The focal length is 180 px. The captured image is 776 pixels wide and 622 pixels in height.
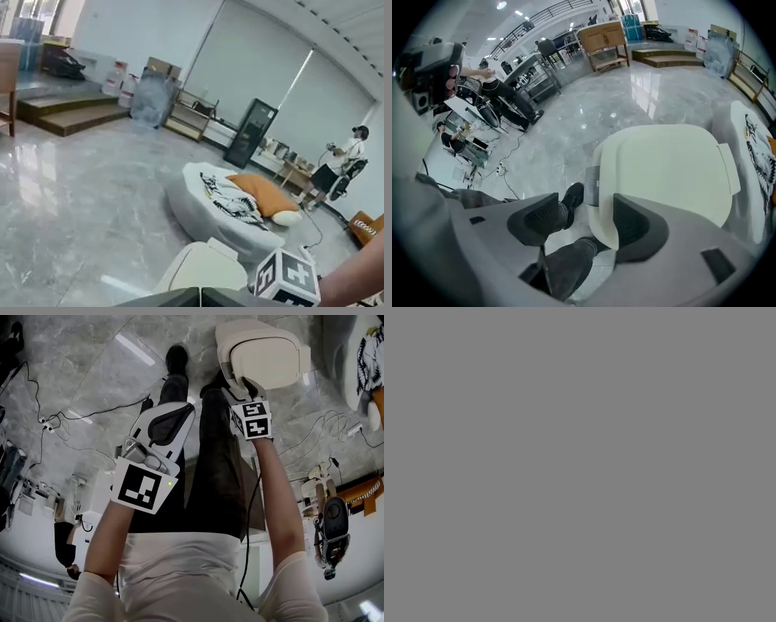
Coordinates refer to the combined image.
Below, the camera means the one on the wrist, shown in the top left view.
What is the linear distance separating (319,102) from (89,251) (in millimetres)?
3912

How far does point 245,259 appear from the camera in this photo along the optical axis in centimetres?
83.7

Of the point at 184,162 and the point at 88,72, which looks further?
the point at 88,72

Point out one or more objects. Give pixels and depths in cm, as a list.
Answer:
- bin (204, 266): 37.7 cm

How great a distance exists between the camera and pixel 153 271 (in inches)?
27.21

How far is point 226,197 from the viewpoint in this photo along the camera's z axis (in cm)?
111.0

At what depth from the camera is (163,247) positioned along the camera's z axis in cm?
84.2

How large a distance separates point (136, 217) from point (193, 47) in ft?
9.37

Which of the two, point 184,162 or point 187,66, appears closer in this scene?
point 184,162

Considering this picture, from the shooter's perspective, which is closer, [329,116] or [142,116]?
[142,116]

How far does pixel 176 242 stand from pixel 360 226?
3.62m

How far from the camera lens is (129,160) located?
1.55m

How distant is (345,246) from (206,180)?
8.709 ft

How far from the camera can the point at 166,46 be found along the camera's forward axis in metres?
2.89

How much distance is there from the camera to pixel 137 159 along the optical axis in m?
1.63

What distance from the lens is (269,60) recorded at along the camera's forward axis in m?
2.91

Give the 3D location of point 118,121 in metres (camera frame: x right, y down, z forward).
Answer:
(-0.987, -0.466, 2.409)

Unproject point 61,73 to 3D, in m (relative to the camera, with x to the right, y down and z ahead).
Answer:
(-2.017, -1.375, 2.509)
